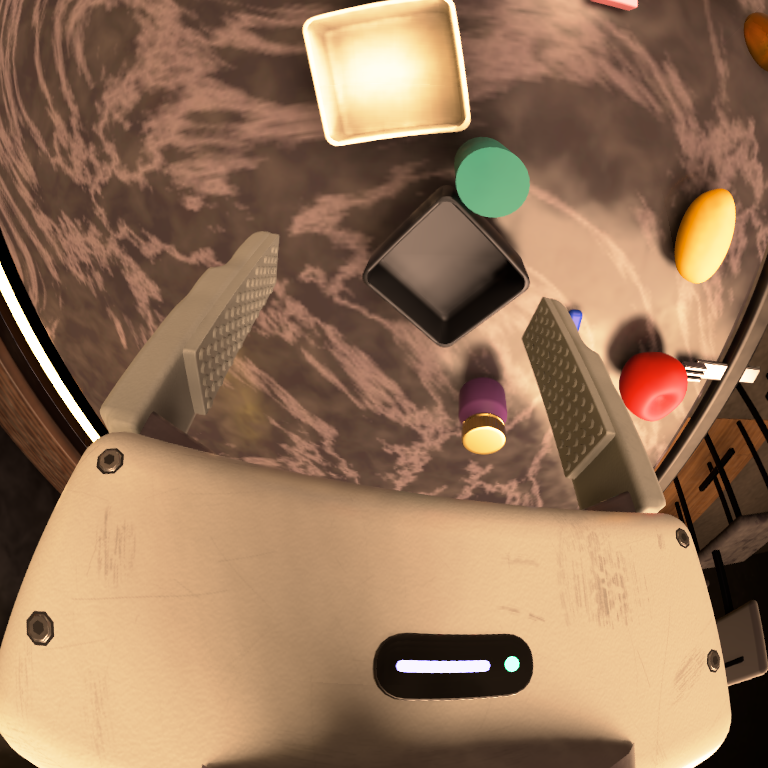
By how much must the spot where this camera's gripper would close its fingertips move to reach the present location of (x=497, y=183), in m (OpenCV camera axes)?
(0.059, -0.085, 0.063)

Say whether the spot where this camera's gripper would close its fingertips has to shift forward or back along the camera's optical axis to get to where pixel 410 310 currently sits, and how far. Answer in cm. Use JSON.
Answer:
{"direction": "forward", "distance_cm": 18.1}

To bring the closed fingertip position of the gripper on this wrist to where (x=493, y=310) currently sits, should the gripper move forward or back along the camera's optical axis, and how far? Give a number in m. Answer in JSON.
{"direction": "forward", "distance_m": 0.157}

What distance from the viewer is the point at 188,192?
304 millimetres

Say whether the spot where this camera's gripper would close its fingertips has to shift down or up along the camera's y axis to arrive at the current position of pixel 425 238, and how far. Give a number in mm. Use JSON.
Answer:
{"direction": "up", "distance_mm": 86}

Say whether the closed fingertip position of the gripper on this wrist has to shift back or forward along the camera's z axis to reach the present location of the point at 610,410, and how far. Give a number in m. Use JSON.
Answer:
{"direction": "back", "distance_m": 0.047}

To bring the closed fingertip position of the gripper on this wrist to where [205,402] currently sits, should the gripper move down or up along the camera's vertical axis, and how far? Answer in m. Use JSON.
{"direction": "down", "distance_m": 0.042}

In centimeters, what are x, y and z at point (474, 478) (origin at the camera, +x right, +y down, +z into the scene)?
(13.0, 13.5, 52.7)

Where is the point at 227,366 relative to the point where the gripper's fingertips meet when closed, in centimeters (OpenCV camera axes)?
(-5.4, 3.2, -4.0)

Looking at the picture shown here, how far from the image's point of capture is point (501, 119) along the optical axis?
23.2 cm

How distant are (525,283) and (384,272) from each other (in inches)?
4.81

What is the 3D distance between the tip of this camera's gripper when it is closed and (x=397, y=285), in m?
0.20

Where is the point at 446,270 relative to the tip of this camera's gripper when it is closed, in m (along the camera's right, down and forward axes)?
(0.045, -0.063, 0.183)

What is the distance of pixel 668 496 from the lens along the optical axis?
1.95 metres

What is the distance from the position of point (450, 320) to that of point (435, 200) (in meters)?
0.13

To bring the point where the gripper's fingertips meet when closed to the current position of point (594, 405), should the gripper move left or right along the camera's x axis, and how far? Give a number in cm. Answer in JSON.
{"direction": "right", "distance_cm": 4.9}

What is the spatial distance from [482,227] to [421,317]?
0.10 metres

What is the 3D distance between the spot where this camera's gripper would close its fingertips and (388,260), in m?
0.20

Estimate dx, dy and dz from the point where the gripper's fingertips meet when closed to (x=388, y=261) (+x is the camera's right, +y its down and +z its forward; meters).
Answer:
(-0.006, -0.071, 0.186)

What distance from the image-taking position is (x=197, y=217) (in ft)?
1.05
